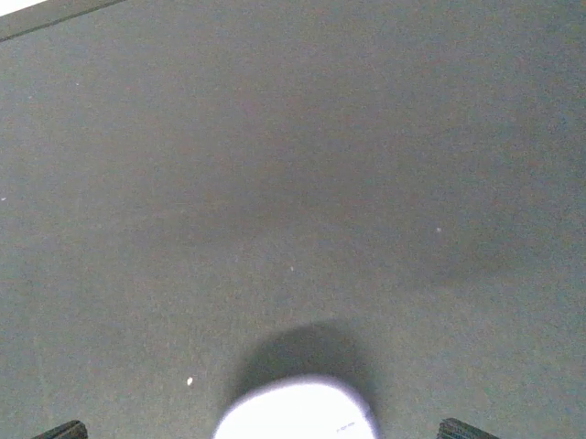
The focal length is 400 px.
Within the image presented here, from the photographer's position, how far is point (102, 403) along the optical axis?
0.171 m

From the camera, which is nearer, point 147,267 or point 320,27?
point 147,267

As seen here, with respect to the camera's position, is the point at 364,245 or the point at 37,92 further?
the point at 37,92

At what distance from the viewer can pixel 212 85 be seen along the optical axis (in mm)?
207

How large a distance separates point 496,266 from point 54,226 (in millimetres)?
211

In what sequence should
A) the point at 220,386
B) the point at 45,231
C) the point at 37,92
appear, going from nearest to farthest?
the point at 220,386 → the point at 45,231 → the point at 37,92

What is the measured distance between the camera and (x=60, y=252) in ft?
0.623

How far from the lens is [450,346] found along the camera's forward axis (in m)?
0.170

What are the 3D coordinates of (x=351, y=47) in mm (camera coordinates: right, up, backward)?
(29, 89, -207)

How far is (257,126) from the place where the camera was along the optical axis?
0.199m

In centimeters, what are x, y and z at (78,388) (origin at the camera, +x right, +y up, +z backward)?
(-10.0, -7.9, -17.4)

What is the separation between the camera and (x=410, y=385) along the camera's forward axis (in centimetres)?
16.7

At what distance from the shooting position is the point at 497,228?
0.595ft

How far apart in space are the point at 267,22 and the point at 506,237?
0.159 metres

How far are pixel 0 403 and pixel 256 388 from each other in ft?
0.409

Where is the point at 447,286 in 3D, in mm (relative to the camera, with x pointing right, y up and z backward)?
(65, -29, -176)

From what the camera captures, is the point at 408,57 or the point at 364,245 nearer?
the point at 364,245

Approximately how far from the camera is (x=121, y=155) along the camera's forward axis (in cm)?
20.1

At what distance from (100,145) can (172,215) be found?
59 mm

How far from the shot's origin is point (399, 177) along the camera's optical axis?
18.9 cm

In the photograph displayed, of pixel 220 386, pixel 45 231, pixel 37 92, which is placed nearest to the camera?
pixel 220 386

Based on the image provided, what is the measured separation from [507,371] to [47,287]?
211 mm

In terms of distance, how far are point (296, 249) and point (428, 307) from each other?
2.41 inches
